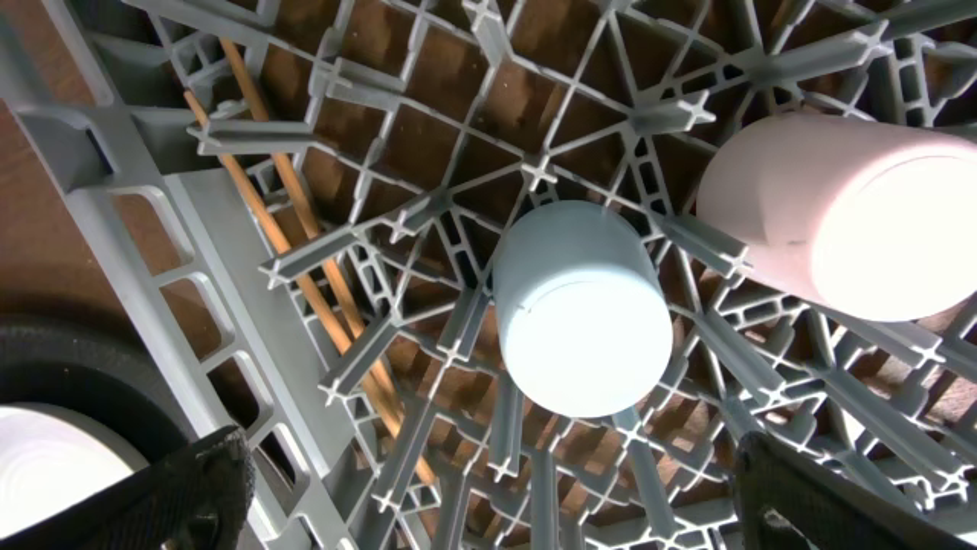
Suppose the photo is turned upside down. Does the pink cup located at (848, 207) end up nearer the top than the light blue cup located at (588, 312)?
No
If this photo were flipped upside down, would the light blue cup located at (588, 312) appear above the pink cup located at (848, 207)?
Yes
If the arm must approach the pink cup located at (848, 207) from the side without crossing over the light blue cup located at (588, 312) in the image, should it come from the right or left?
Right
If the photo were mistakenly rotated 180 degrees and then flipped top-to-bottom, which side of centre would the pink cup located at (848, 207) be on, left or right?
Left
